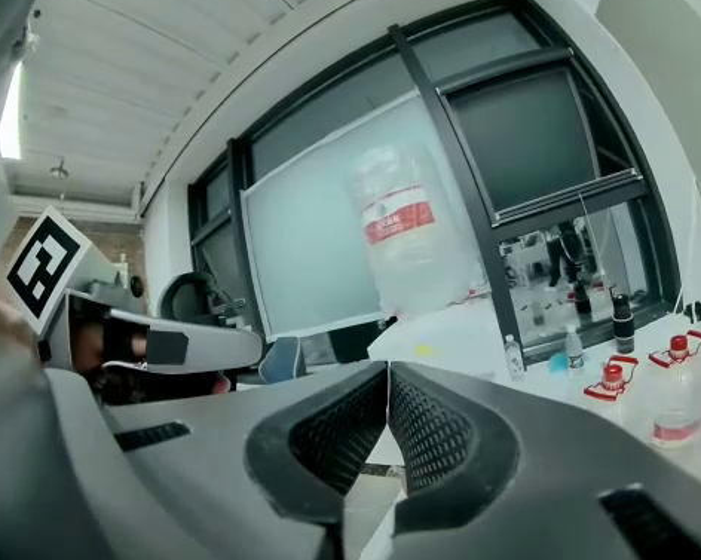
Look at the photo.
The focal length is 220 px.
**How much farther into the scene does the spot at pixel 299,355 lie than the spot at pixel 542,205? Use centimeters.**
40.7

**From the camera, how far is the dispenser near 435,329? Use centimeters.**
44.3

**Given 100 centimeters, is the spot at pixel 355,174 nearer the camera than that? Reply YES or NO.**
YES

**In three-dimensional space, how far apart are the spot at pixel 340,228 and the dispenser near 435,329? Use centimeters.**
102.0

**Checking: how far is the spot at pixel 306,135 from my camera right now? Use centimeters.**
145.0

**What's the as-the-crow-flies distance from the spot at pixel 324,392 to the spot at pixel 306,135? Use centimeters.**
176.9

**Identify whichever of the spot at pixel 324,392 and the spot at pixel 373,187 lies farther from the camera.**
spot at pixel 373,187

